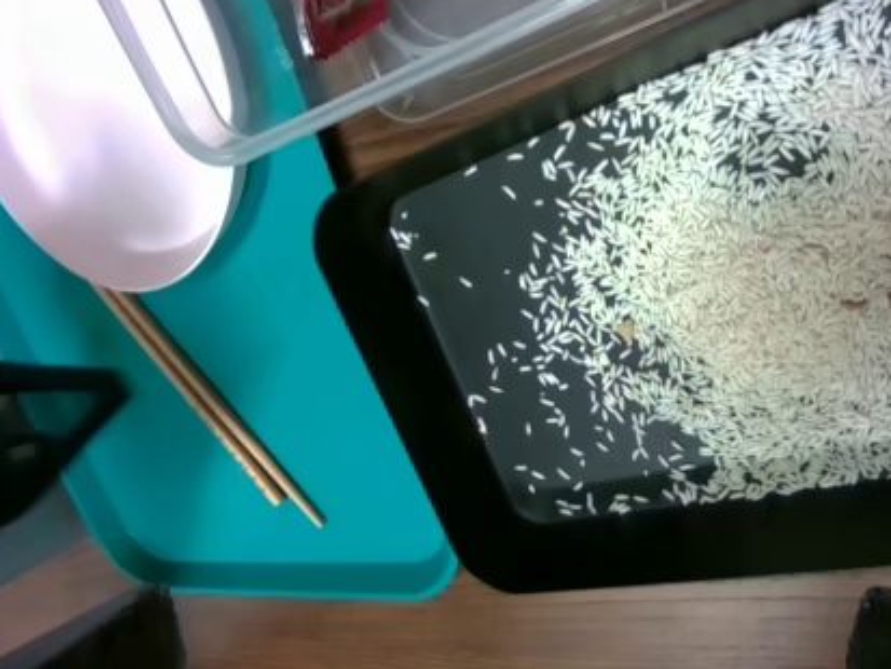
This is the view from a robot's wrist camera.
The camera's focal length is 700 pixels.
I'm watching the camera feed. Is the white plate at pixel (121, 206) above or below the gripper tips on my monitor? above
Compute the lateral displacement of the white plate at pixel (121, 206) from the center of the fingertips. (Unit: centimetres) left 20.3 centimetres
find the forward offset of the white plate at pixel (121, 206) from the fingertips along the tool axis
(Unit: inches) 11.3 inches
